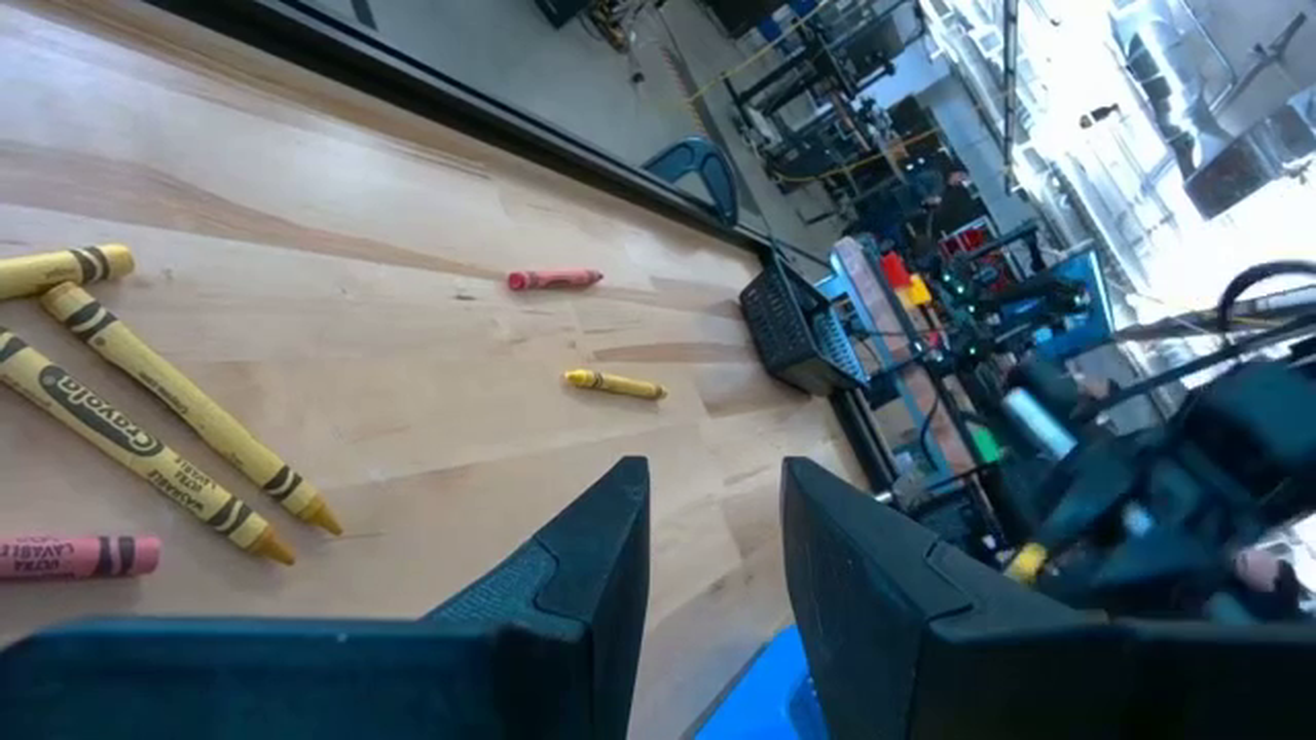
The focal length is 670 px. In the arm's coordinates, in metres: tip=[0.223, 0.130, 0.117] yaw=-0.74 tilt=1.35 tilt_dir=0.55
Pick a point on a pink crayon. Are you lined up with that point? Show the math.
Pink crayon: pixel (33, 556)
Spot straight below the gripper: (271, 712)
Gap right in the image ≈ -0.063 m
Gap up in the image ≈ 0.008 m
Image right, in the arm's axes = (cos(yaw), sin(yaw)) = (cos(-0.74), sin(-0.74)) = (0.738, -0.674)
Image up, in the arm's axes = (-sin(yaw), cos(yaw)) = (0.674, 0.738)
Move = gap right · image right + gap up · image up = -0.063 · (0.738, -0.674) + 0.008 · (0.674, 0.738) = (-0.041, 0.048) m
New position = tip + move = (0.223, 0.130) + (-0.041, 0.048) = (0.182, 0.178) m
Length of the move = √((-0.041)² + 0.048²) = 0.063 m
Lined up (within 0.02 m)? 0.063 ≥ 0.02, so no
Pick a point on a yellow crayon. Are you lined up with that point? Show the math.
Yellow crayon: pixel (70, 305)
Spot straight below the gripper: (271, 712)
Gap right in the image ≈ -0.093 m
Gap up in the image ≈ 0.064 m
Image right, in the arm's axes = (cos(yaw), sin(yaw)) = (cos(-0.74), sin(-0.74)) = (0.738, -0.674)
Image up, in the arm's axes = (-sin(yaw), cos(yaw)) = (0.674, 0.738)
Move = gap right · image right + gap up · image up = -0.093 · (0.738, -0.674) + 0.064 · (0.674, 0.738) = (-0.025, 0.110) m
New position = tip + move = (0.223, 0.130) + (-0.025, 0.110) = (0.198, 0.240) m
Length of the move = √((-0.025)² + 0.110²) = 0.113 m
Lined up (within 0.02 m)? 0.113 ≥ 0.02, so no
